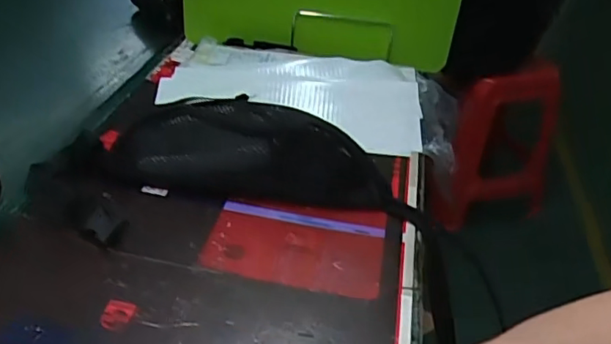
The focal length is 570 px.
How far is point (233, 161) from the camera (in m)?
0.594
